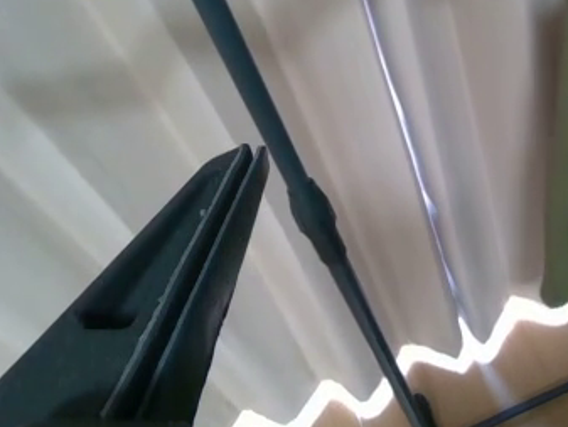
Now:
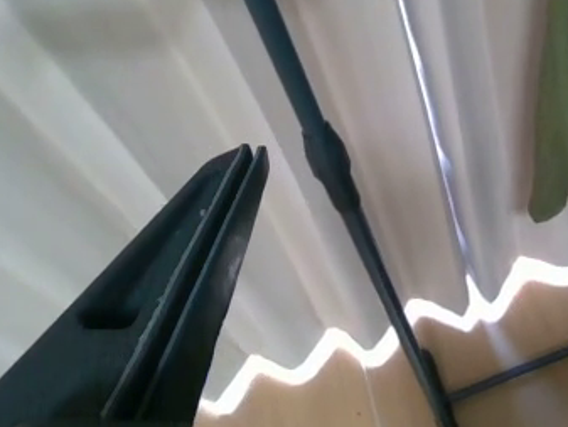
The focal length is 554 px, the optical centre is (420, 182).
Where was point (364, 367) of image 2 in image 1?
[360, 418]
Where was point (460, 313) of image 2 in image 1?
[454, 355]
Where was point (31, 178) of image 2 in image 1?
[15, 241]
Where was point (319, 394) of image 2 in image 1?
out of view
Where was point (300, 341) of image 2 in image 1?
[293, 395]
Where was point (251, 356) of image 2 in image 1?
[244, 412]
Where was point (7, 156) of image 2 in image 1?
out of view
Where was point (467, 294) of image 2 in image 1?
[460, 336]
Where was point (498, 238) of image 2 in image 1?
[487, 280]
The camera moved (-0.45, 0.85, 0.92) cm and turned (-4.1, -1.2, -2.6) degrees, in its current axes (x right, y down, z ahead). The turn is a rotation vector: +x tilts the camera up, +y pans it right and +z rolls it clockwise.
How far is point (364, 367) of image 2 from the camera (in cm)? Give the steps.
Match in image 1: (360, 418)
Lens distortion: small
Corrected for the turn = (360, 418) rotated by (4.1, 1.2, 2.6) degrees = (364, 369)
Parallax in y = 369 - 367 = 2 px, too small to triangulate
Estimated depth ≈ 121.1 cm
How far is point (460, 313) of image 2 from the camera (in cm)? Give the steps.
Match in image 1: (454, 355)
Lens distortion: small
Corrected for the turn = (454, 355) rotated by (4.1, 1.2, 2.6) degrees = (458, 314)
Parallax in x = 458 - 460 = -2 px, too small to triangulate
Estimated depth ≈ 123.4 cm
